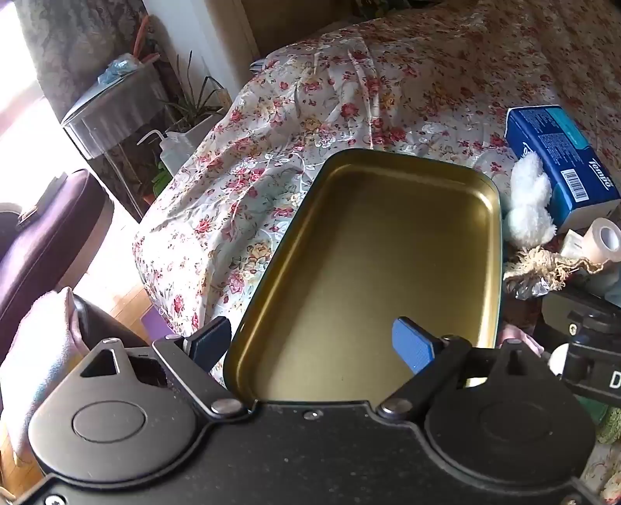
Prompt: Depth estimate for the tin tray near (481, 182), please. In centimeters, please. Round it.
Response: 28 centimeters, roughly.

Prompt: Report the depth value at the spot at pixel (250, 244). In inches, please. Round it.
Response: It's roughly 13 inches from the lens.

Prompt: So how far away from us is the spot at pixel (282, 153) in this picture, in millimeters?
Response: The camera is 406 millimeters from the spot at pixel (282, 153).

